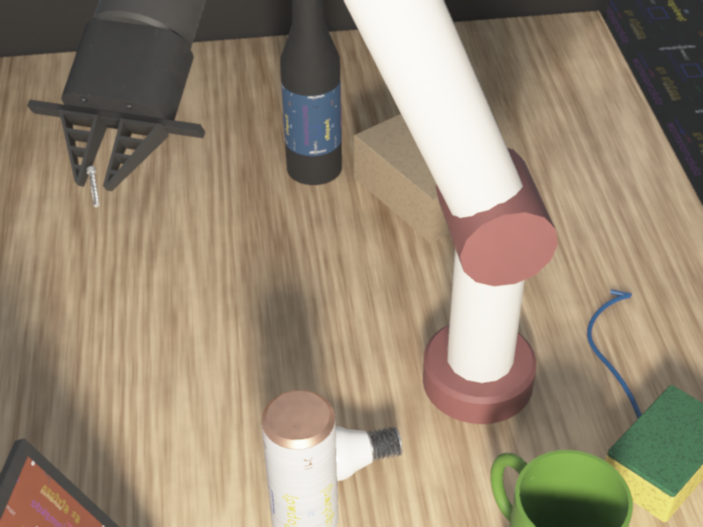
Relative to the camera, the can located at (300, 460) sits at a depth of 81cm.
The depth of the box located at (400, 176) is 113cm.
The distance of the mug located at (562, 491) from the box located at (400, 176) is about 39cm.
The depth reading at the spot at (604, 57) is 137cm.
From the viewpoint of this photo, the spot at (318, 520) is 87cm away.
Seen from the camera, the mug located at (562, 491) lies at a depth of 85cm.
